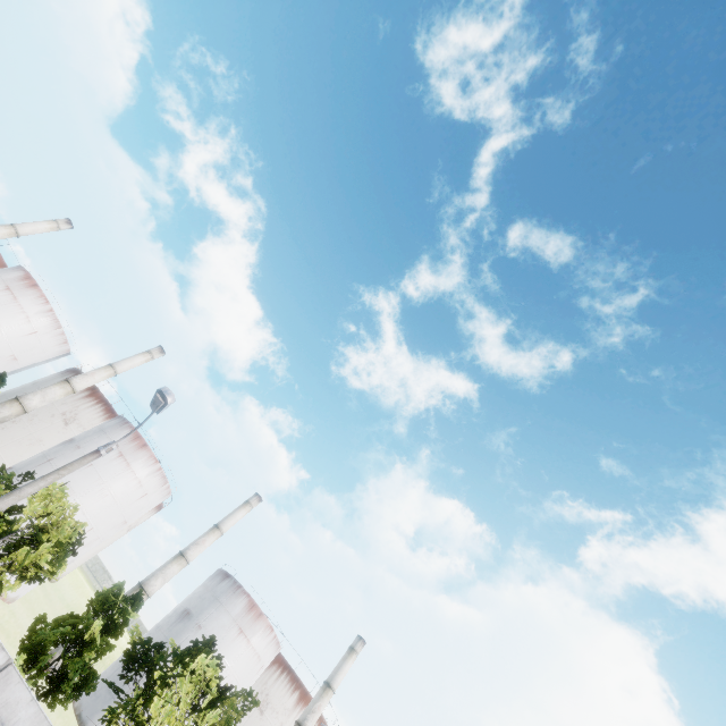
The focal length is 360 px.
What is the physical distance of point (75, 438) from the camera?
44.2 metres

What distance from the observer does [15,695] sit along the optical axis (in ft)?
44.3

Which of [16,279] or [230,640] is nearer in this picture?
[230,640]

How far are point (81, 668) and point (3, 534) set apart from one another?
789 centimetres

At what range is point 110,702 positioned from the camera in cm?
3572

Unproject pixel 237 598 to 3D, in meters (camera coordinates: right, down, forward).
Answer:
(-15.20, 28.55, 44.03)

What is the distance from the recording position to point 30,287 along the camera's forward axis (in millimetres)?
46031

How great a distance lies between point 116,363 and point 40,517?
33662 mm

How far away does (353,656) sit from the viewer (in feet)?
157

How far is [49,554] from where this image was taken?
57.5 feet

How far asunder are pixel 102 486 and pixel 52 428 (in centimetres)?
4303

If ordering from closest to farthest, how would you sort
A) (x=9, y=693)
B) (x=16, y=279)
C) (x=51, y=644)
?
(x=9, y=693) < (x=51, y=644) < (x=16, y=279)

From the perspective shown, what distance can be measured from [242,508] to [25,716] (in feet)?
121

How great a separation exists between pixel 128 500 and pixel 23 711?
33.8m

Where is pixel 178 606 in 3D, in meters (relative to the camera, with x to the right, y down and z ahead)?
(-22.72, 30.00, 44.75)

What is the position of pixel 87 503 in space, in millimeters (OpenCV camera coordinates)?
(-30502, 15534, 40250)

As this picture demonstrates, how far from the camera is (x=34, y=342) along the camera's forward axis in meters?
46.5

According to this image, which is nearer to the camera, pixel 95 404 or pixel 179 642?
pixel 179 642

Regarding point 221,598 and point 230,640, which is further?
point 221,598

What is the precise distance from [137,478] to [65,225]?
38705 mm

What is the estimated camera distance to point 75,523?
62.1 ft

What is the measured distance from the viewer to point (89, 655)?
18.3 m

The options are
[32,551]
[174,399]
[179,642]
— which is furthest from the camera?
[179,642]
